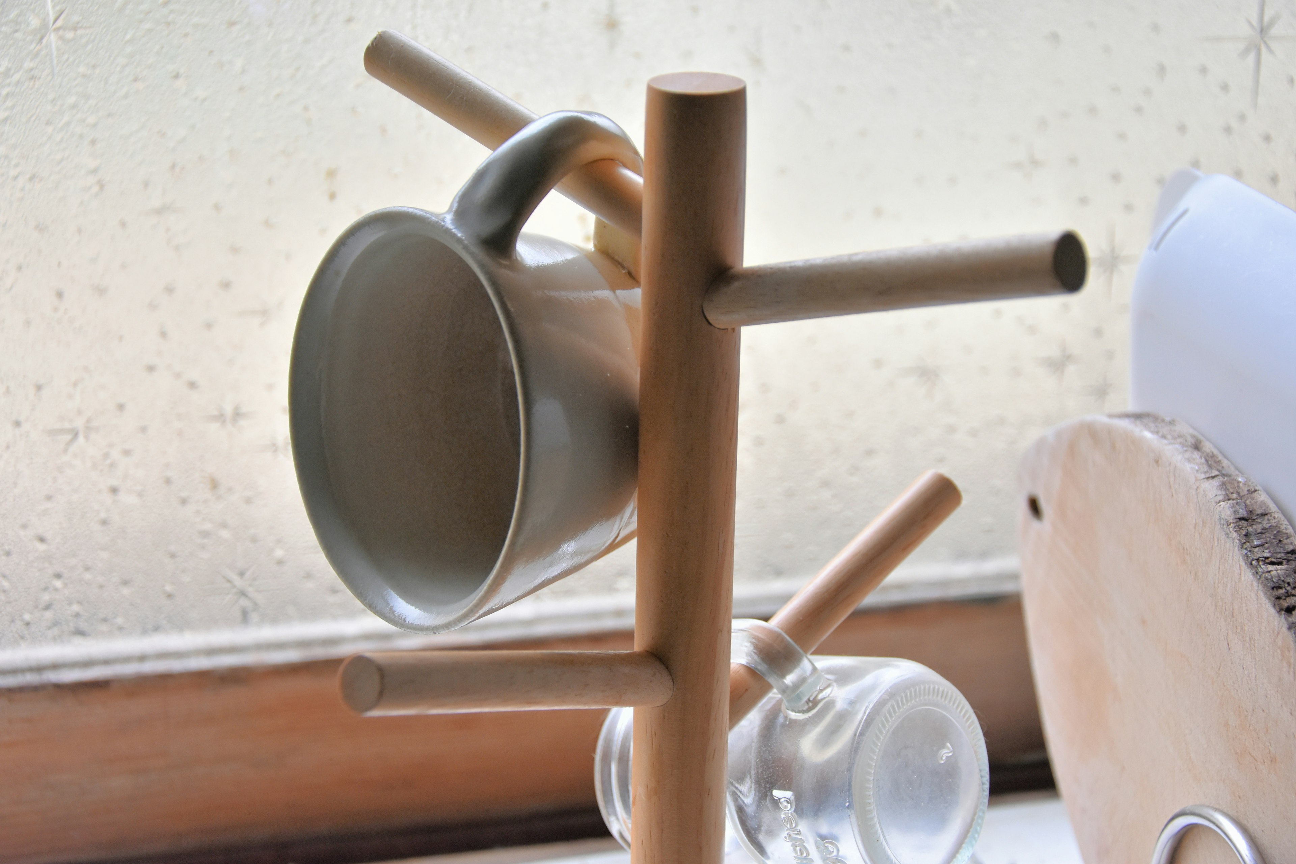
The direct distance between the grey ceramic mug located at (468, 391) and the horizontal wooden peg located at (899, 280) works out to 11.5 centimetres.
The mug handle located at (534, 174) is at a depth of 34.6 centimetres.
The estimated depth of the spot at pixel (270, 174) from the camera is 53.1 centimetres.
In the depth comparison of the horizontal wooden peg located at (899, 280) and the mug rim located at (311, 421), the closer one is the horizontal wooden peg.
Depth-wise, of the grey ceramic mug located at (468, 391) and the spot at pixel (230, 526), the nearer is the grey ceramic mug located at (468, 391).
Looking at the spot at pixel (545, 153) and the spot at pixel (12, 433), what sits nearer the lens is the spot at pixel (545, 153).
